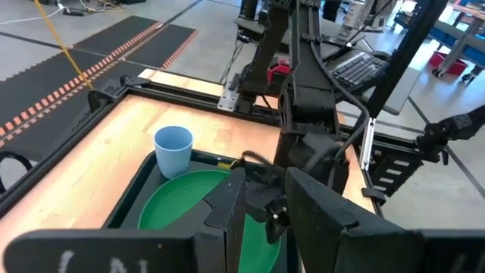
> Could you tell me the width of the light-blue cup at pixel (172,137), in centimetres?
roughly 6.7 centimetres
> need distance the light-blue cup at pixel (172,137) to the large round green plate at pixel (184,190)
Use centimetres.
roughly 11.6 centimetres
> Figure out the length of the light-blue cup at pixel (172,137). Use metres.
roughly 0.111 metres
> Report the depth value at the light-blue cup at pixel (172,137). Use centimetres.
roughly 52.6 centimetres
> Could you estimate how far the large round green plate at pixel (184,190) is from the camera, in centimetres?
roughly 51.6 centimetres
